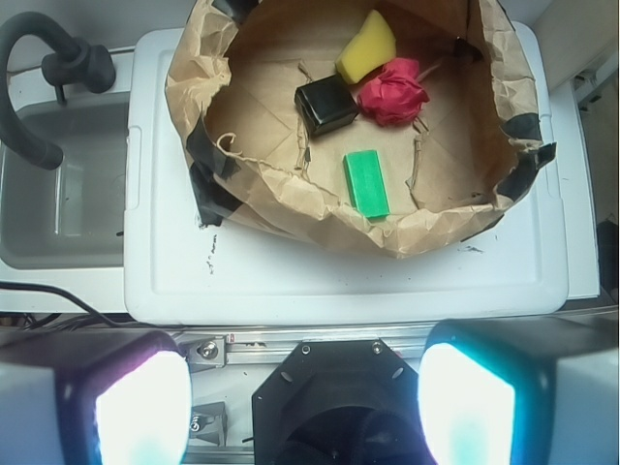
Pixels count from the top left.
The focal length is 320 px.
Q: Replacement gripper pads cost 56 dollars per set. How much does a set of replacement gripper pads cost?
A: 56 dollars
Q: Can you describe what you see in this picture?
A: An open brown paper bag with a few small colourful objects inside sits on a white surface beside a grey sink, with gripper fingers in the foreground.
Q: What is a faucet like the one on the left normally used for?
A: It is used to run water into a sink for washing or rinsing.
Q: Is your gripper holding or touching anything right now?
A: No, the gripper isn't holding or touching anything.
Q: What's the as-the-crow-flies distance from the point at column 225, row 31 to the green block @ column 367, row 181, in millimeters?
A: Around 163 millimeters, point to point.
